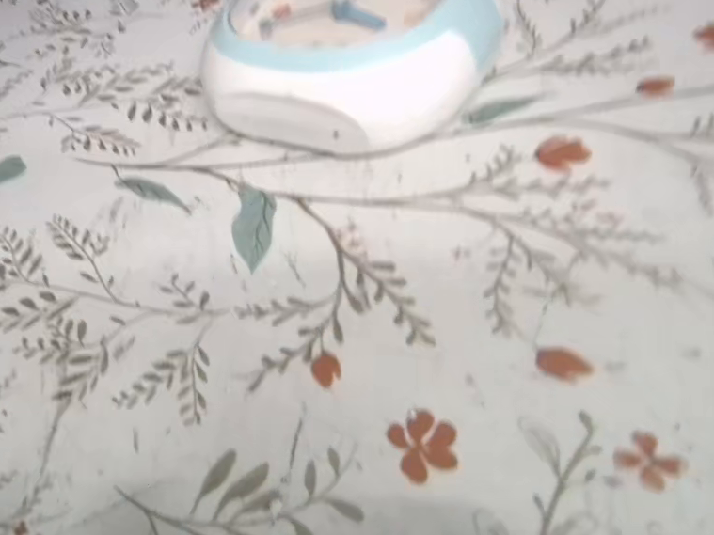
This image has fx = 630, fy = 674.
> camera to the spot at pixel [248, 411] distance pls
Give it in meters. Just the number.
0.169
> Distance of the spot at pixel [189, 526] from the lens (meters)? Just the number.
0.149
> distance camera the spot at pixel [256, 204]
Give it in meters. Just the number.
0.221
